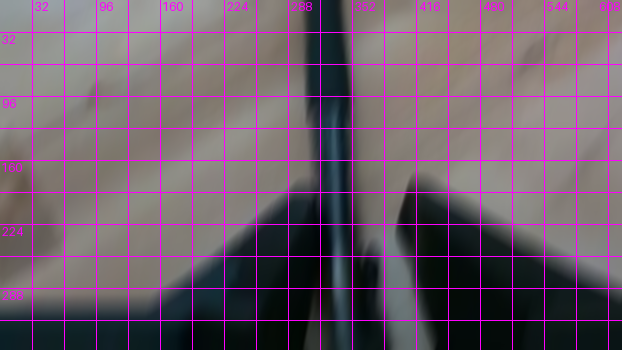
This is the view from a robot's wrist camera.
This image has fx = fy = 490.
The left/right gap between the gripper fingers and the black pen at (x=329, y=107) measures 0.007 meters left.
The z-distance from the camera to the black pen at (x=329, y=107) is 0.111 meters.
